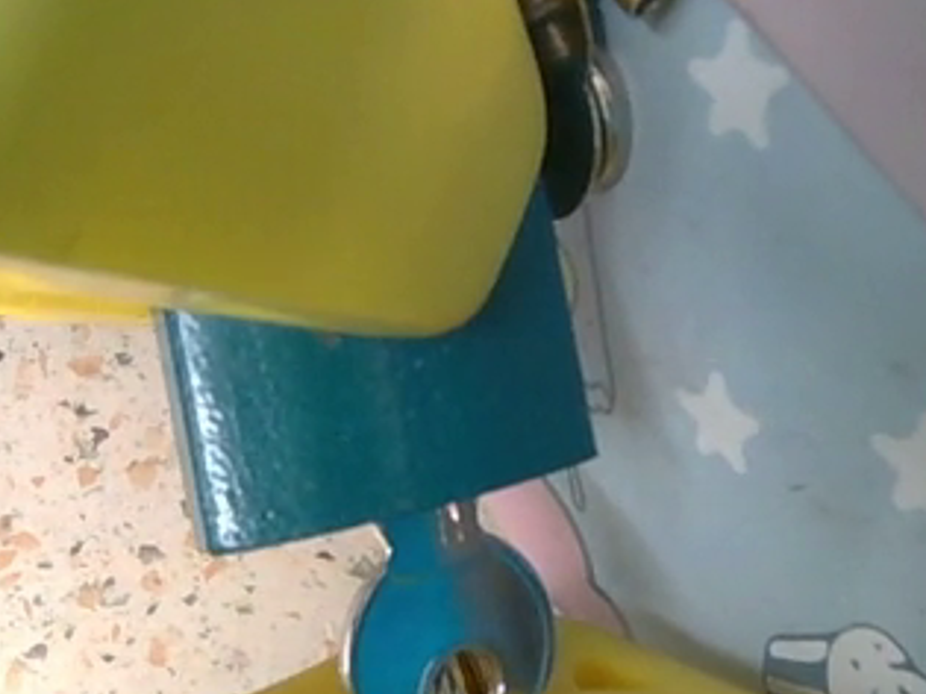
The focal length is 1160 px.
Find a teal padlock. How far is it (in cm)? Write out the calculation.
Pixel: (310, 433)
Opposite edges: (180, 450), (569, 324)
Size in the image = √((569 − 180)² + (450 − 324)²) = 409 px
Real size ≈ 2.4 cm
Distance = focal length × real size ÷ size in the image = 1160 × 2.4 ÷ 409 = 6.8 cm
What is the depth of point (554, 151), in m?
0.071
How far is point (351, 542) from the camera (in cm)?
14.5
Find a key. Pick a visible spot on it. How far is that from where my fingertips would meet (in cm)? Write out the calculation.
Where the fingertips would meet: at (497, 683), depth ≈ 9.3 cm
Key: at (454, 595), depth ≈ 6.9 cm
Forward = object depth − fingertip depth = 6.9 − 9.3 = -2.4 cm
Right of the fingertips ≈ -0.3 cm
Down from the fingertips ≈ -1.4 cm
Distance = √(forward² + right² + down²) = √((-2.4)² + (-0.3)² + (-1.4)²) = 2.8 cm
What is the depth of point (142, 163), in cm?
4.4
